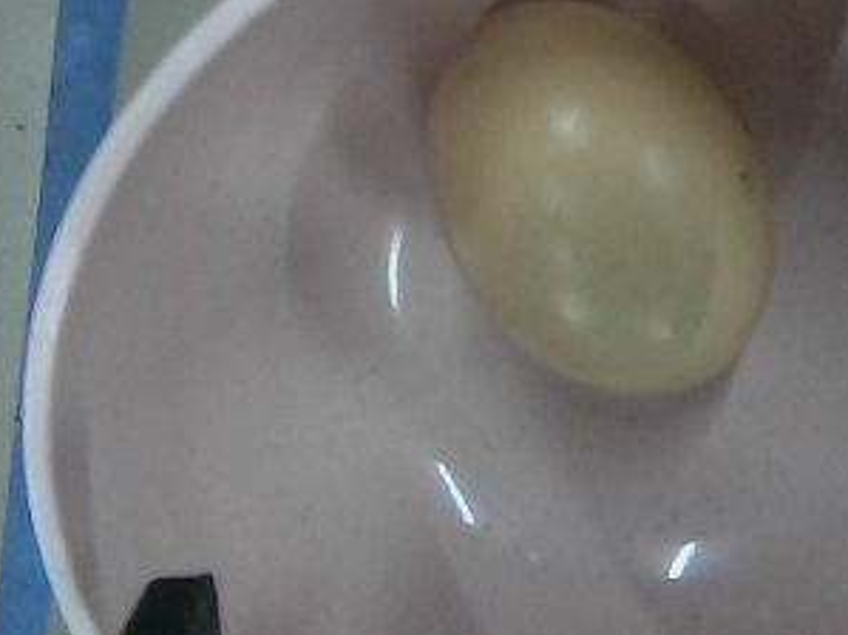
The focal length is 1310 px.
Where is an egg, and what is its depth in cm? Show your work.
Pixel: (599, 185)
Edges: (457, 55), (744, 341)
Apparent size = √((744 - 457)² + (341 - 55)²) = 405 px
Physical size ≈ 5.4 cm
Distance = focal length × physical size / apparent size = 1310 × 5.4 / 405 = 17.5 cm
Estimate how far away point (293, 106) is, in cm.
17.3
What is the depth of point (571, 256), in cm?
17.3
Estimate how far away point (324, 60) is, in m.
0.172
